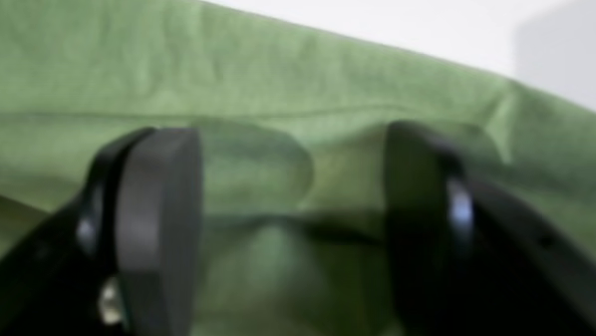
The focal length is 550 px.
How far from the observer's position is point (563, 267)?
0.07 meters

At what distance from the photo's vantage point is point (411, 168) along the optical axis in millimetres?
98

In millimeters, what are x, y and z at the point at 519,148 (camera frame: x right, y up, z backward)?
(47, 4, -117)

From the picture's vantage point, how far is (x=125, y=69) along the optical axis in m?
0.15

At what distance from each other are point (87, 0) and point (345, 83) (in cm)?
8.1

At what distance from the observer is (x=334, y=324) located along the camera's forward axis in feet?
0.36

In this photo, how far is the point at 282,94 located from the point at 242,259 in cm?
4.8

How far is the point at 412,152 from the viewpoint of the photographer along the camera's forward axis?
9.8cm

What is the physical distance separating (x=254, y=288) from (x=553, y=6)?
0.09m

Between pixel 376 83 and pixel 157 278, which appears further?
pixel 376 83

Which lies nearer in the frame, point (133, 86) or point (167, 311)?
point (167, 311)

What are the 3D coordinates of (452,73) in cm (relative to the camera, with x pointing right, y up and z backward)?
(3.7, 2.3, -13.1)

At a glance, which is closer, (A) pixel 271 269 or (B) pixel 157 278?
(B) pixel 157 278

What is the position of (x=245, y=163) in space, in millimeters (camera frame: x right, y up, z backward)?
(-11, 1, -118)

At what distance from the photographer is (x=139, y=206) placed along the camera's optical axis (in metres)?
0.08

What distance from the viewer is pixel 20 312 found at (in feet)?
0.21

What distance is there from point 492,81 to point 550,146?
0.83 inches

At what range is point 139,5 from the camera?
153 mm

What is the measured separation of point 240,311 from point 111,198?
0.136ft

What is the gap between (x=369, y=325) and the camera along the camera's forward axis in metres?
0.11

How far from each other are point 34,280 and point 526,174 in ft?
0.30
